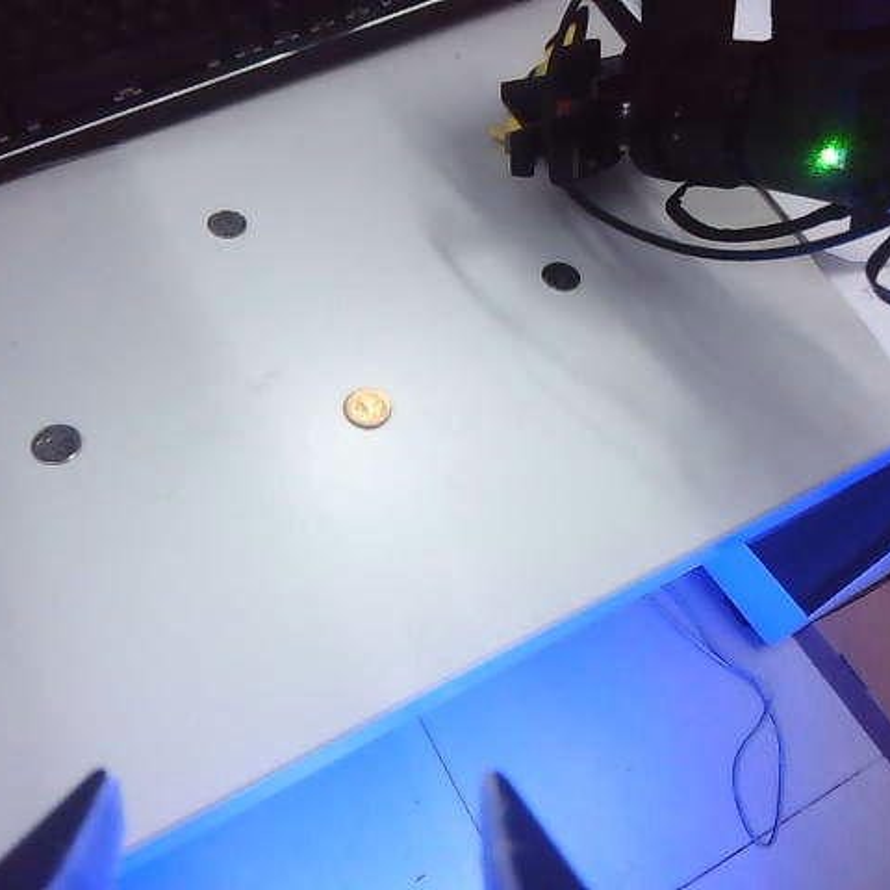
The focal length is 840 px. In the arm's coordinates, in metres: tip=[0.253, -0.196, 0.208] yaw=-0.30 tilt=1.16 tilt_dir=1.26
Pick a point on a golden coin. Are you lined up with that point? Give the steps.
Golden coin: pixel (366, 406)
Spot straight below the gripper: below the picture
Offset right in the picture ≈ 0.006 m
Offset up in the picture ≈ 0.203 m
Picture right, in the arm's axes = (cos(yaw), sin(yaw)) = (cos(-0.30), sin(-0.30)) = (0.955, -0.296)
Picture up, in the arm's axes = (-sin(yaw), cos(yaw)) = (0.296, 0.955)
Move = offset right × picture right + offset up × picture up = 0.006 × (0.955, -0.296) + 0.203 × (0.296, 0.955) = (0.066, 0.192) m
Goal = tip + move = (0.253, -0.196) + (0.066, 0.192) = (0.319, -0.004) m
Length of the move = √(0.066² + 0.192²) = 0.203 m
Lined up (within 0.02 m)? 0.203 ≥ 0.02, so no
